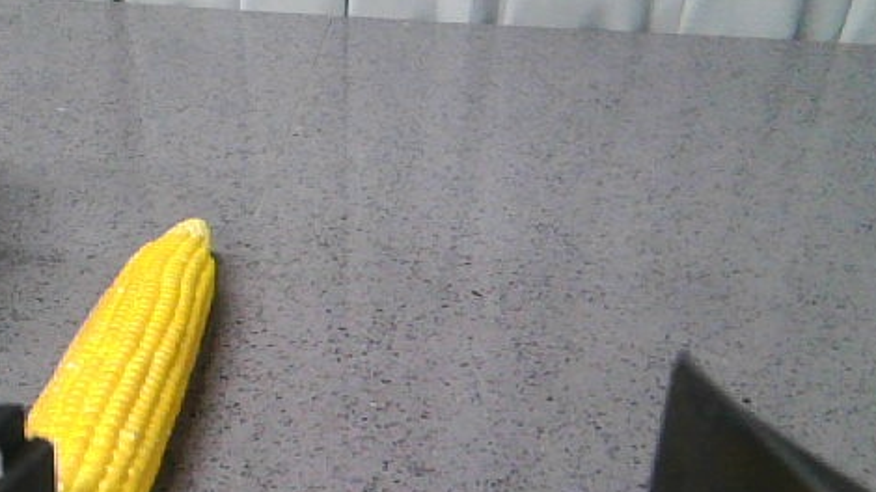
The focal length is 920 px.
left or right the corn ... Left
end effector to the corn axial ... 18.2 cm
